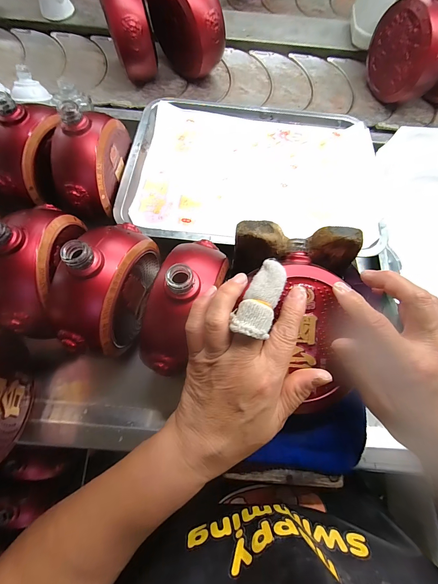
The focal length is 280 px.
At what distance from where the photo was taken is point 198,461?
206mm

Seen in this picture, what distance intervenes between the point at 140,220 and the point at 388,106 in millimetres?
495

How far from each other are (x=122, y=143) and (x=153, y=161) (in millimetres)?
47

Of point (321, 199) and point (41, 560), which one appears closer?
point (41, 560)

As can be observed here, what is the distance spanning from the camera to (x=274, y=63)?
517mm

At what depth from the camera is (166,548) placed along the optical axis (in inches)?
9.11

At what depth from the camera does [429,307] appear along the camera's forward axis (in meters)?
0.20

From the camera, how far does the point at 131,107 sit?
18.36 inches

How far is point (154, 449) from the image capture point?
21.7 centimetres

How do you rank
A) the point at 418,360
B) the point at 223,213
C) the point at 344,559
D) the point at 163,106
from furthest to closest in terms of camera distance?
1. the point at 163,106
2. the point at 223,213
3. the point at 344,559
4. the point at 418,360

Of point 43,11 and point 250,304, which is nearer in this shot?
point 250,304

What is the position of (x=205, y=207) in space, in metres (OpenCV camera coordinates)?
(-0.018, -0.114, 0.371)

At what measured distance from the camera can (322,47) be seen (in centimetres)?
52.0

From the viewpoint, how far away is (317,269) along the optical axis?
25.0 cm

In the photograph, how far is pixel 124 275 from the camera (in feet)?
0.84

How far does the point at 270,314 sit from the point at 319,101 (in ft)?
1.58

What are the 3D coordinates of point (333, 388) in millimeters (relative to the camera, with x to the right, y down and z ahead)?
(101, 84, 243)

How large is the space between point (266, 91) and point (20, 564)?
0.68 m

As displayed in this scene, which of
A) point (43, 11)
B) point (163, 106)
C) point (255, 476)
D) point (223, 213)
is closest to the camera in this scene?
point (255, 476)

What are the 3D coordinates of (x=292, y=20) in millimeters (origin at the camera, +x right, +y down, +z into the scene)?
(150, -550, 532)

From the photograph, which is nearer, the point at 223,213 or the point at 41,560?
the point at 41,560

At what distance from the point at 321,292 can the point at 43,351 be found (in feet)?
1.12

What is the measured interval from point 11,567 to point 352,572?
0.842ft
